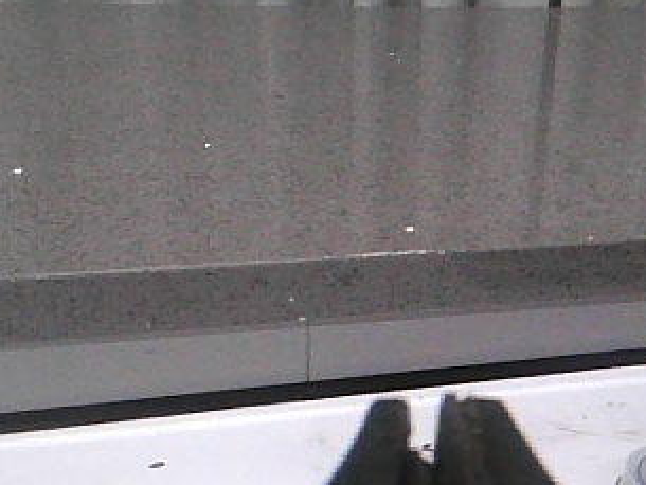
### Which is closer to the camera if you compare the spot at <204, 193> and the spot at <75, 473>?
spot at <75, 473>

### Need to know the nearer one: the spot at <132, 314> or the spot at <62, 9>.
spot at <132, 314>

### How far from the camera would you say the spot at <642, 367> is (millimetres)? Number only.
663

